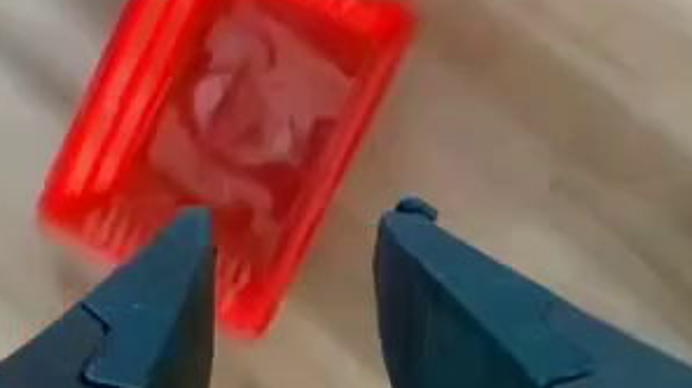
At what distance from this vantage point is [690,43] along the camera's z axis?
0.348 meters

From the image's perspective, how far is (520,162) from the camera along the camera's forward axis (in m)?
0.358

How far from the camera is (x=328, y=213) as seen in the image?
0.367m

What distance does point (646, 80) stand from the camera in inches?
13.80

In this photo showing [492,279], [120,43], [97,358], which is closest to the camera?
[97,358]

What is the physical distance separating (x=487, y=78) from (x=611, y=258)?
9.5 centimetres

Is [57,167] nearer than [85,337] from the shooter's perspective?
No

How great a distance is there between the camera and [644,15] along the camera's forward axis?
347mm

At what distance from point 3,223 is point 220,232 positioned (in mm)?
118

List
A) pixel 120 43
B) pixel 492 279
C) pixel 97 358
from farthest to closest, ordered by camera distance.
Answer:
pixel 120 43 > pixel 492 279 > pixel 97 358

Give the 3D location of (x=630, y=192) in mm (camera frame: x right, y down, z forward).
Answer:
(122, -2, 357)

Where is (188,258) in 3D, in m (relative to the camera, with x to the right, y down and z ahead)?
(-0.018, 0.007, 0.085)

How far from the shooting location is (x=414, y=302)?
92 mm

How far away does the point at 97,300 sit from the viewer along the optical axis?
7.3 centimetres

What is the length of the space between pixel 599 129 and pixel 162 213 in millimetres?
206

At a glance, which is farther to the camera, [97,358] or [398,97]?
[398,97]

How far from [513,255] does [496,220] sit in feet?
0.057

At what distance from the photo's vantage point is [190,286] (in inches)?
3.10

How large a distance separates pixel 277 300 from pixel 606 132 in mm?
166

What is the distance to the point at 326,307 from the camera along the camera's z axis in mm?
372

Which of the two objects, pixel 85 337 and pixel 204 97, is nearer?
pixel 85 337

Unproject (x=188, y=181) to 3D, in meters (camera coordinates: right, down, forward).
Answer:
(-0.078, -0.006, 0.370)

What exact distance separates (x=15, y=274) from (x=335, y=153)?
0.181 metres
